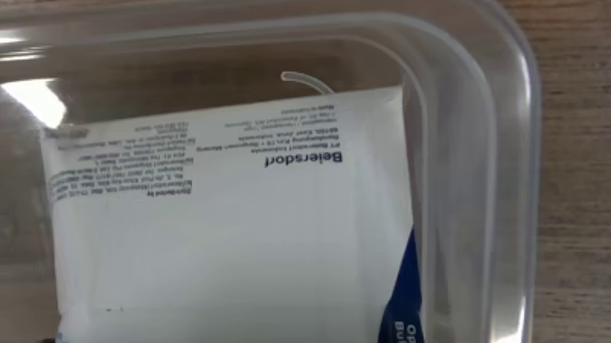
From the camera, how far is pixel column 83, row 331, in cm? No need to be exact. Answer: 8 cm.
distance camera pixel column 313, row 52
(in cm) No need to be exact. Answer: 17 cm.
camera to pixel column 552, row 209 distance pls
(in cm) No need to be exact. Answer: 18 cm.
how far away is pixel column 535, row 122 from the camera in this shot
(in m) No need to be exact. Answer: 0.18 m.
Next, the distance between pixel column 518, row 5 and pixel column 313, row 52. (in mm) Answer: 67 mm.
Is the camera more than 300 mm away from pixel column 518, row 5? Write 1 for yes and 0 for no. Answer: 0
